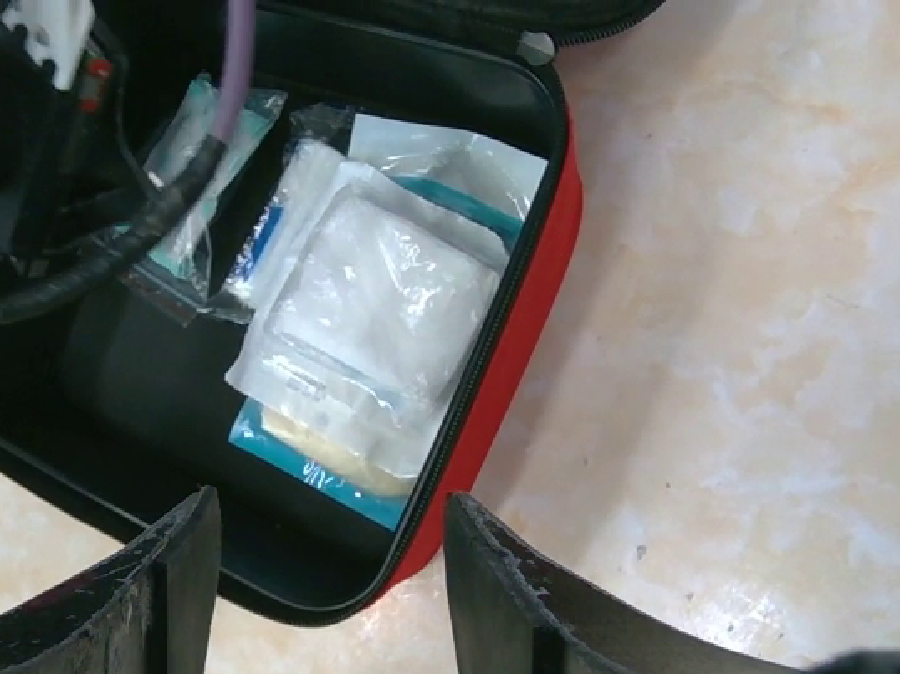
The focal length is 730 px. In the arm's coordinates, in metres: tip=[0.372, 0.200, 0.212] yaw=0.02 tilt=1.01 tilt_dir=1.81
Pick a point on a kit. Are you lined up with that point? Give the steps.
Kit: at (106, 400)
Going straight down, the gripper lands at: (475, 495)
Gap right in the image ≈ -0.200 m
Gap up in the image ≈ 0.049 m
Image right, in the arm's axes = (cos(yaw), sin(yaw)) = (cos(0.02), sin(0.02)) = (1.000, 0.020)
Image up, in the arm's axes = (-sin(yaw), cos(yaw)) = (-0.020, 1.000)
Move = gap right × image right + gap up × image up = -0.200 × (1.000, 0.020) + 0.049 × (-0.020, 1.000) = (-0.201, 0.045) m
New position = tip + move = (0.372, 0.200) + (-0.201, 0.045) = (0.171, 0.245) m
Length of the move = √((-0.201)² + 0.045²) = 0.206 m
Lined up (within 0.02 m)? 0.206 ≥ 0.02, so no
